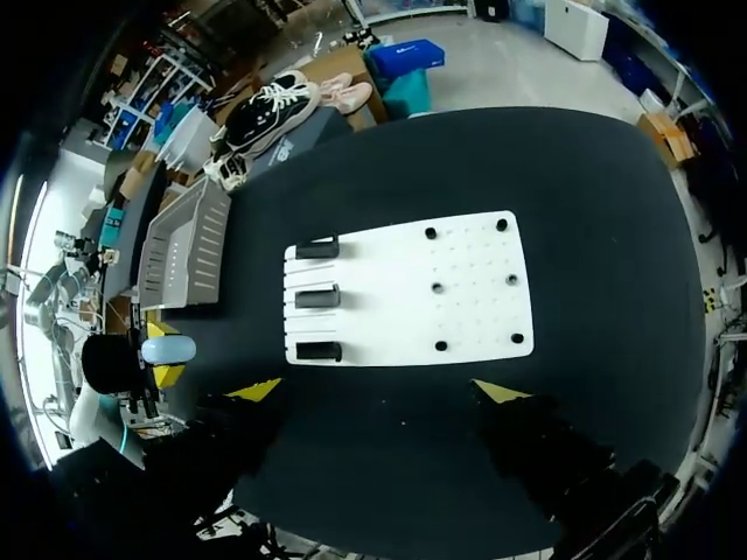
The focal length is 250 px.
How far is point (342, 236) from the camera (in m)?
0.30
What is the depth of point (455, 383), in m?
0.24
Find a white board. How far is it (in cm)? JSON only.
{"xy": [390, 320], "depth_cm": 26.8}
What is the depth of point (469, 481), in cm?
22.0
